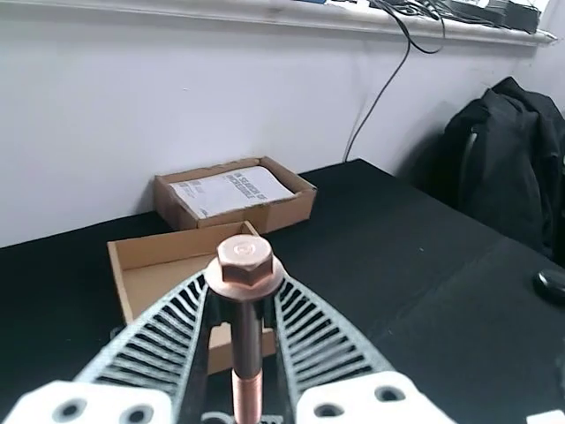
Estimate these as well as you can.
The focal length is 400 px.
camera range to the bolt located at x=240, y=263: 10.2 cm
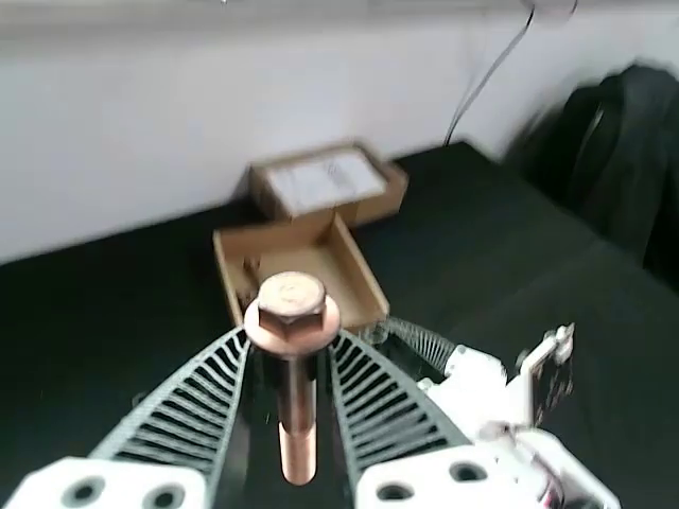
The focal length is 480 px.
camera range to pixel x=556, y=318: 60.5 cm
